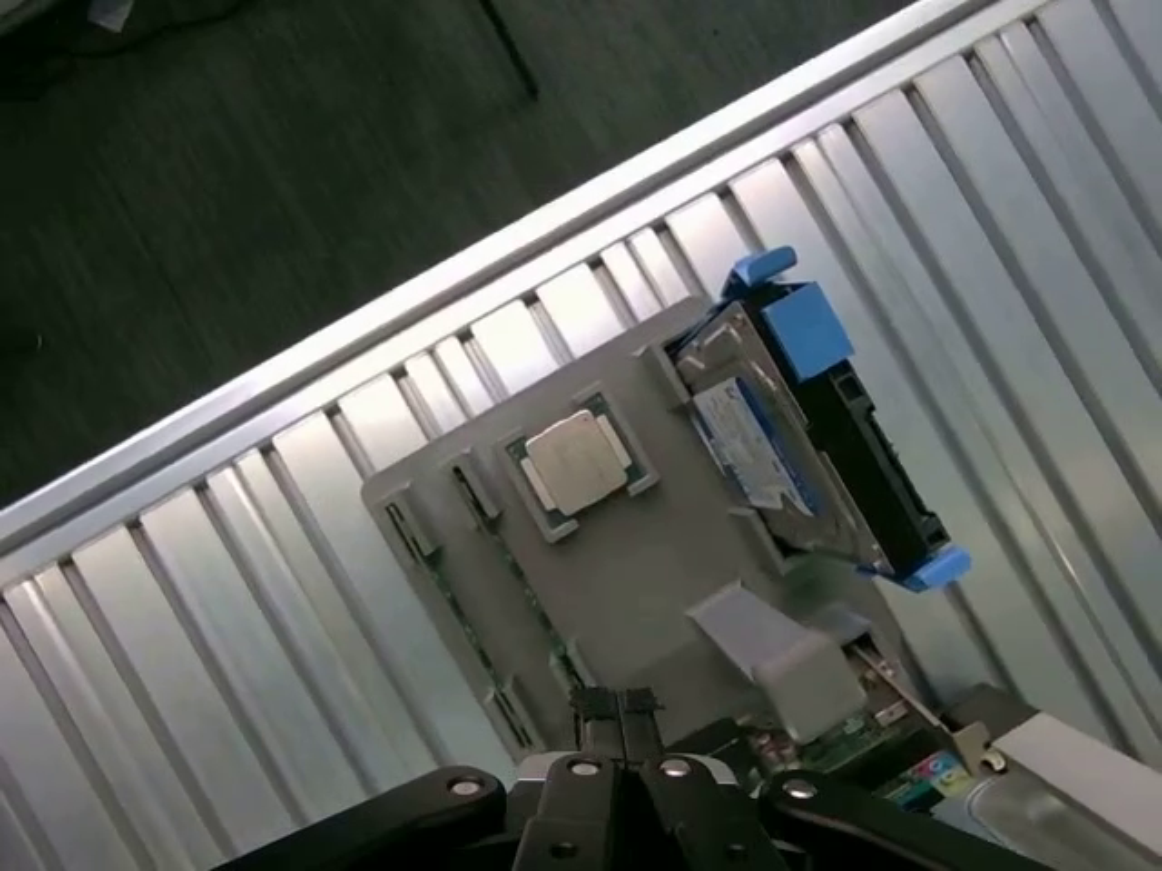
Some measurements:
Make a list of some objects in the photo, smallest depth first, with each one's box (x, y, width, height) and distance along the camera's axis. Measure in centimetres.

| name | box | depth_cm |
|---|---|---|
| gray plastic part | [688, 584, 178, 160] | 23.4 |
| green circuit board | [799, 713, 114, 60] | 29.9 |
| gray plastic part | [728, 506, 67, 69] | 33.9 |
| gray plastic part | [639, 341, 53, 69] | 34.2 |
| gray plastic part | [383, 486, 55, 77] | 34.4 |
| gray plastic part | [483, 679, 62, 79] | 34.6 |
| gray plastic part | [808, 602, 69, 44] | 34.6 |
| gray plastic part | [445, 452, 56, 67] | 34.7 |
| gray plastic part | [499, 430, 80, 113] | 35.7 |
| gray plastic part | [574, 385, 85, 112] | 36.0 |
| gray plastic part | [363, 299, 536, 447] | 36.8 |

